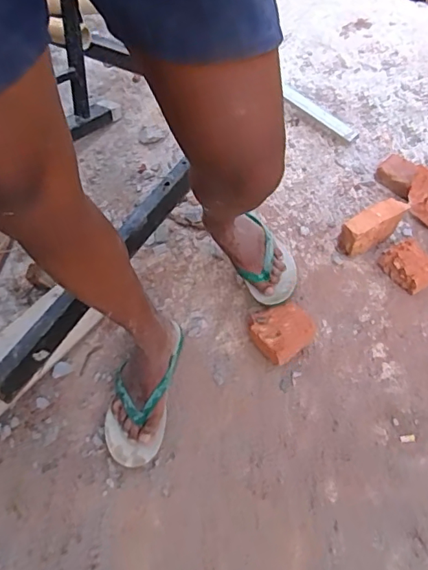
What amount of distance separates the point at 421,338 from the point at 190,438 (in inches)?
19.40

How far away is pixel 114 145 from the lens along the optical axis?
1348 millimetres

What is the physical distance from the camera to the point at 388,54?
150.6cm

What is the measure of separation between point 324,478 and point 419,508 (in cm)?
15.8

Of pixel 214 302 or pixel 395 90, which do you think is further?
pixel 395 90

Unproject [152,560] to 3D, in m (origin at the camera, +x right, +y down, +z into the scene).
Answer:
(-0.090, 0.424, 0.837)

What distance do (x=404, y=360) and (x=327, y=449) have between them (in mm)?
233

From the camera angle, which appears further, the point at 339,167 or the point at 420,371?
the point at 339,167

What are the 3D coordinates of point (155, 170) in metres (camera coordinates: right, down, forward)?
(-0.146, -0.312, 1.288)

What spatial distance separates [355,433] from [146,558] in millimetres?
399

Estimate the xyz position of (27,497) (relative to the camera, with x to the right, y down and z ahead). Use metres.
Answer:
(-0.307, 0.346, 0.903)

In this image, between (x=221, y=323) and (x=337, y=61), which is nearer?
(x=221, y=323)

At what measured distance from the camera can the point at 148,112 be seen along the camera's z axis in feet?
4.611

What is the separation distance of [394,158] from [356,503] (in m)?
0.808

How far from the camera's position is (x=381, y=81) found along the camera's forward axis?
143.1cm

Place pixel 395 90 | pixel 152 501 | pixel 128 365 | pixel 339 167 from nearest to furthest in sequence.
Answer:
pixel 152 501 → pixel 128 365 → pixel 339 167 → pixel 395 90

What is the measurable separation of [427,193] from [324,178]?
0.854 feet

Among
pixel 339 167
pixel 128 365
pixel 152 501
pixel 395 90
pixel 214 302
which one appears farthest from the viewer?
pixel 395 90

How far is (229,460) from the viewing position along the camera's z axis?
907 mm

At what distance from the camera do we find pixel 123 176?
1.291m

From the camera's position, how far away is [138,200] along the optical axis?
4.088 feet

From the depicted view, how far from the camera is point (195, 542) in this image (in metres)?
0.839

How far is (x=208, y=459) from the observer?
2.989 ft
